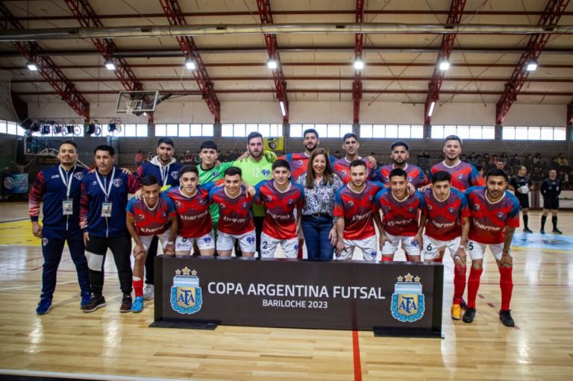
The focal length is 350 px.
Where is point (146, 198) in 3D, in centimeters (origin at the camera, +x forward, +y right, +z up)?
(407, -164, -10)

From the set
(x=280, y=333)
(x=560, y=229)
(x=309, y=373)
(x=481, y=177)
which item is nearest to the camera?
(x=309, y=373)

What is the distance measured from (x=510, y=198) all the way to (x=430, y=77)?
18238 mm

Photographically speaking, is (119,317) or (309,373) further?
(119,317)

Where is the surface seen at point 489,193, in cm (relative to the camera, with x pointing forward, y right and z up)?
(396, 232, -3)

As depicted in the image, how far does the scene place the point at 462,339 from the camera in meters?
3.57

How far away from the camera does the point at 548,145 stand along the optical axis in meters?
21.8

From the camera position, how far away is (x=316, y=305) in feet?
12.2

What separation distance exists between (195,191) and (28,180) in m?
24.1

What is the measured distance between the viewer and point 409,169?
4766 mm

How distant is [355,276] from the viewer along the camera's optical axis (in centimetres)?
363

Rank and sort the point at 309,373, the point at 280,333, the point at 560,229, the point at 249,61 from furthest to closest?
the point at 249,61 > the point at 560,229 > the point at 280,333 > the point at 309,373

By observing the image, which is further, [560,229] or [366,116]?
[366,116]

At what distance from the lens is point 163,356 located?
3184 millimetres

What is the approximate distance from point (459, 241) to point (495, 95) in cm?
2090

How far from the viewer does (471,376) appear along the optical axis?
289cm

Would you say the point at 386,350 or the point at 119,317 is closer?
the point at 386,350

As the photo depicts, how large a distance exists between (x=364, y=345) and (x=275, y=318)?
0.97m

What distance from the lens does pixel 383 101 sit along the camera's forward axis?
22.1 m

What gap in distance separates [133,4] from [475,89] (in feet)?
62.8

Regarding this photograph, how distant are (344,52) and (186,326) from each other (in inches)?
694

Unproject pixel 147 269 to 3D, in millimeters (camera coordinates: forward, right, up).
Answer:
(4820, -1927, -1095)

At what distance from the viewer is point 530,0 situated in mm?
15281
